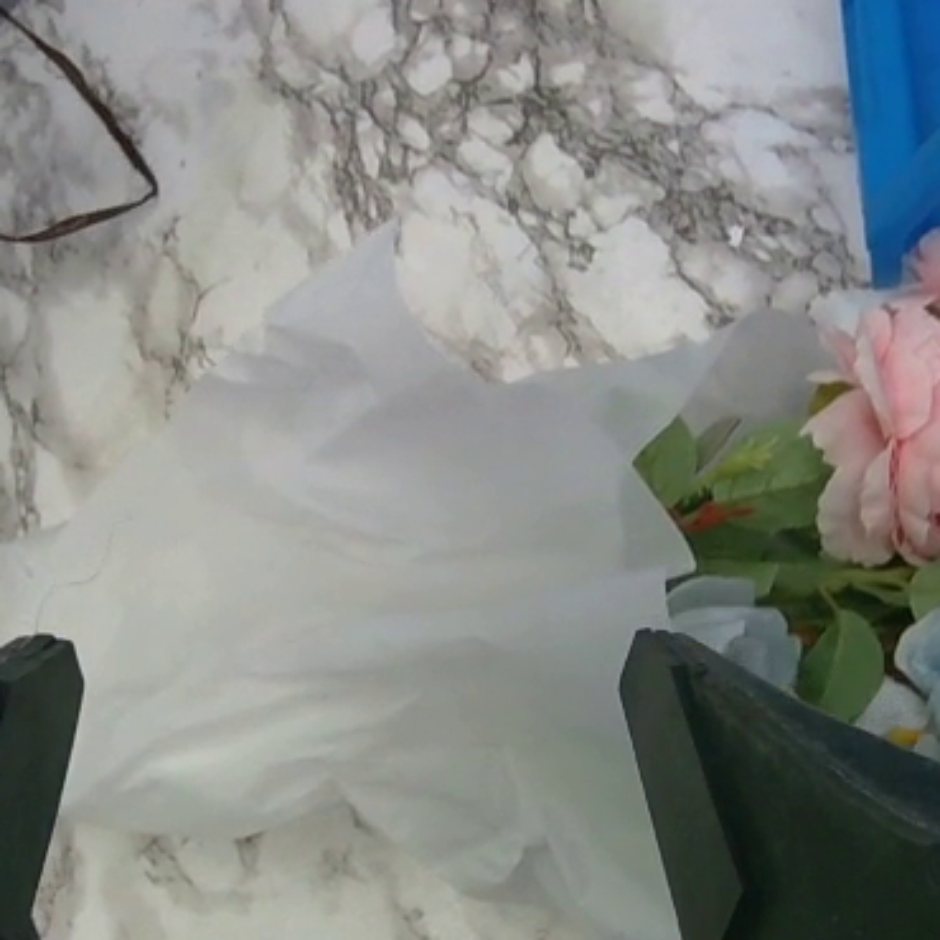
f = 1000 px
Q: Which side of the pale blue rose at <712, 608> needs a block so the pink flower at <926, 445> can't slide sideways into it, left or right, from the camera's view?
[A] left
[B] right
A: B
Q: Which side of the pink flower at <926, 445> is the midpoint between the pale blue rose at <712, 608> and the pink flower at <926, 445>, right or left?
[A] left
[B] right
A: A
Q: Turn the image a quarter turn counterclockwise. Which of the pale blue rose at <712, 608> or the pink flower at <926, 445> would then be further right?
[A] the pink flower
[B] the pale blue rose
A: B
